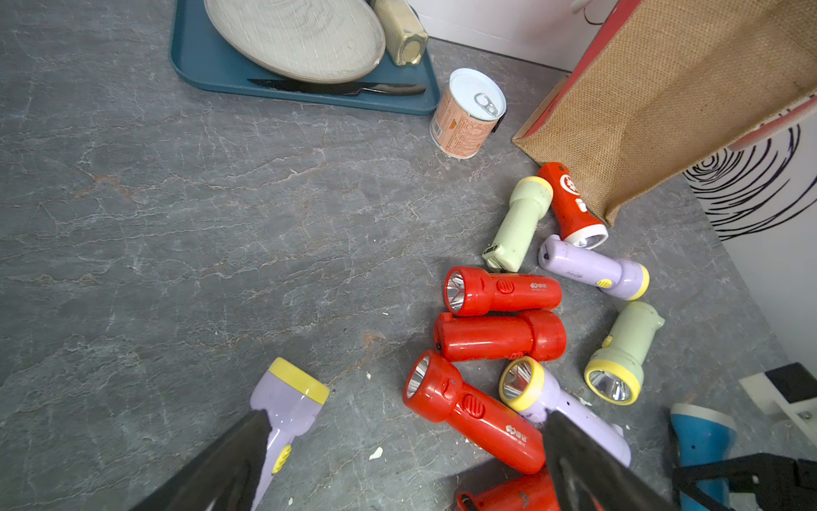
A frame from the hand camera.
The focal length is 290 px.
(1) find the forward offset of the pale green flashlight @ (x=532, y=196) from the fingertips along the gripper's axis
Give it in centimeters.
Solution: 26.4 centimeters.
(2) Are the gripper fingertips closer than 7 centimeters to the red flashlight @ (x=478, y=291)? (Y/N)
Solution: N.
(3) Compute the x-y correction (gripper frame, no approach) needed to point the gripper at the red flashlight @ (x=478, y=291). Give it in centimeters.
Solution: Right 6.5 centimeters, down 5.3 centimeters.
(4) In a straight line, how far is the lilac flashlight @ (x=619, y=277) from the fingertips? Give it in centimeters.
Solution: 34.2 centimeters.
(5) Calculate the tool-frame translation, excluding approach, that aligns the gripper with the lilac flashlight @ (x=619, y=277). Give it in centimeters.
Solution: Right 24.7 centimeters, down 7.9 centimeters.
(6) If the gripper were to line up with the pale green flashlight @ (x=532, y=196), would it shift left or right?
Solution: Right.
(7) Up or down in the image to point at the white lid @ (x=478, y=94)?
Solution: Up.
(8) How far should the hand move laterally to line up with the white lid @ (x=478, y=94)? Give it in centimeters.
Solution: Right 8.6 centimeters.
